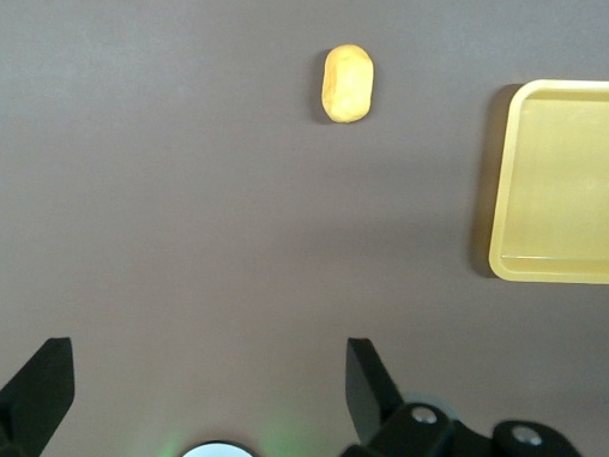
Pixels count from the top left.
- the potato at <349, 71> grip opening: 5.4 cm.
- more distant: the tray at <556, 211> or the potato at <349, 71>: The tray.
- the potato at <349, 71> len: 8.6 cm.
